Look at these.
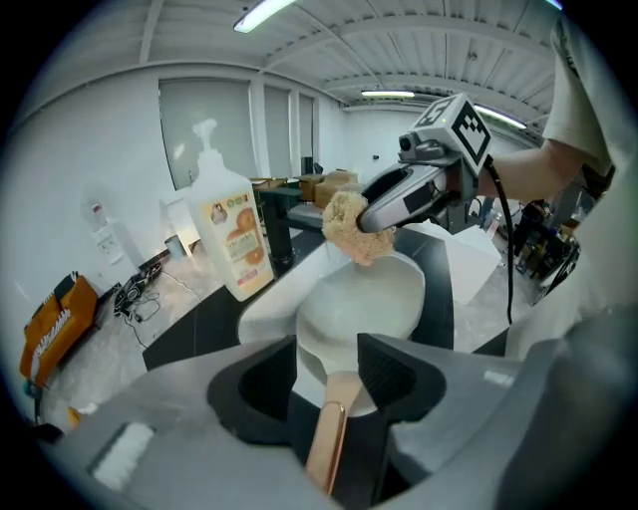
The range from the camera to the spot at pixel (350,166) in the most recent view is 167.8in.
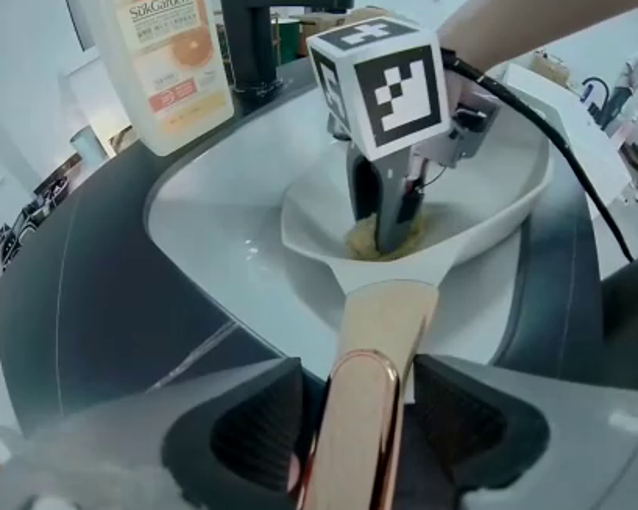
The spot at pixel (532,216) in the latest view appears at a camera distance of 6.6in.
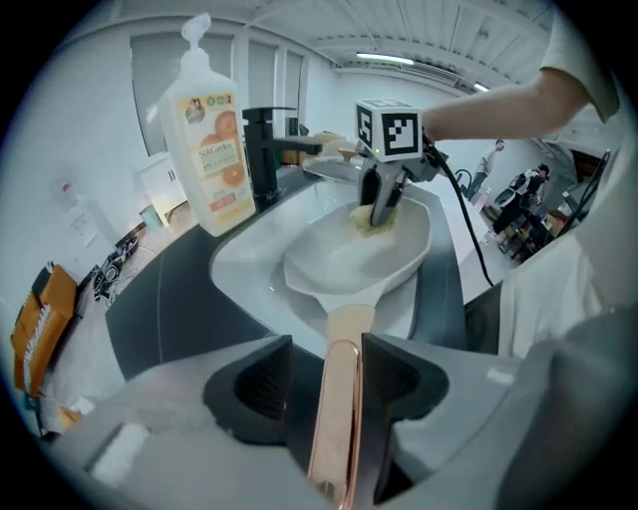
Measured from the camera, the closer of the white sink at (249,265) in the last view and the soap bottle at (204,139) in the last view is the soap bottle.
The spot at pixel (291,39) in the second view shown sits 79.4in from the camera.
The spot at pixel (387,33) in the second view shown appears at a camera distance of 3.6in.
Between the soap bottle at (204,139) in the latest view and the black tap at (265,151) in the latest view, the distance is 5.2in.
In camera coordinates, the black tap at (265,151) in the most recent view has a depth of 9.4in.
